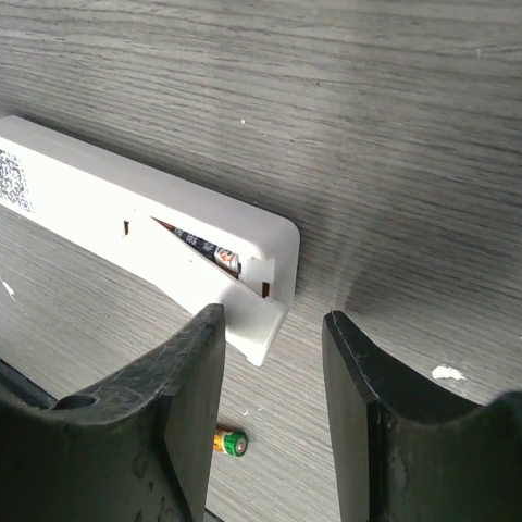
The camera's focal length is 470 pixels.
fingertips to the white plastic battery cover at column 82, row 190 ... 0.082 metres
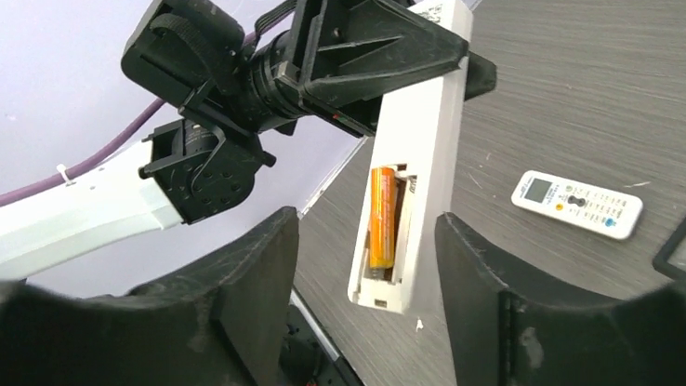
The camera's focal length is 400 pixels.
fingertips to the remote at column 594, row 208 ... 0.361 metres
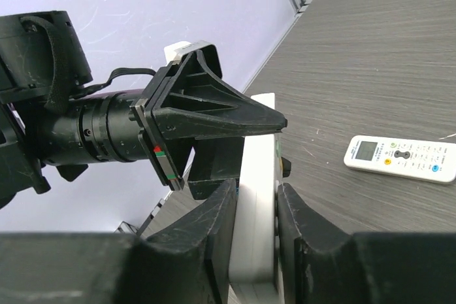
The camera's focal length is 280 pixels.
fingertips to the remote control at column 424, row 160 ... 0.263 metres
